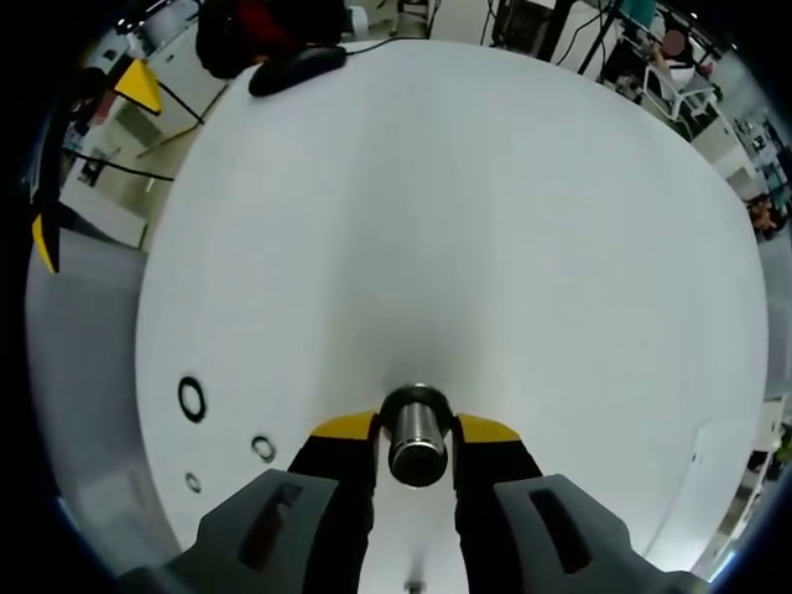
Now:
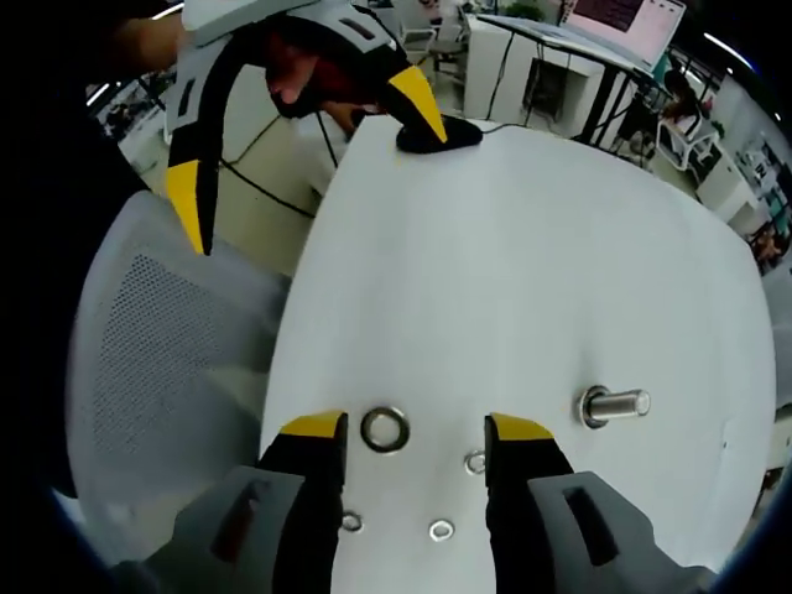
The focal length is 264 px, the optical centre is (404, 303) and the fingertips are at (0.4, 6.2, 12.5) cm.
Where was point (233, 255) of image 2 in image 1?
[90, 246]
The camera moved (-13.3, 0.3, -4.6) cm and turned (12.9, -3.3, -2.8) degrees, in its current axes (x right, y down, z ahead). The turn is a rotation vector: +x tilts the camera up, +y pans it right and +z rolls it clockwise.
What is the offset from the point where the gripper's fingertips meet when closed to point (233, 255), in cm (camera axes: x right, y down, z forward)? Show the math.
In image 1: (90, 246)
Lens distortion: too large to triangulate
Estimated depth: about 18.8 cm
Right of the camera: about -14.6 cm
Down from the camera: about -4.1 cm
From the fingertips = (right, down, depth) - fingertips = (-14.6, -4.1, 18.8) - (0.4, 6.2, 12.5) = (-15.0, -10.3, 6.3) cm
Between the fingers? no
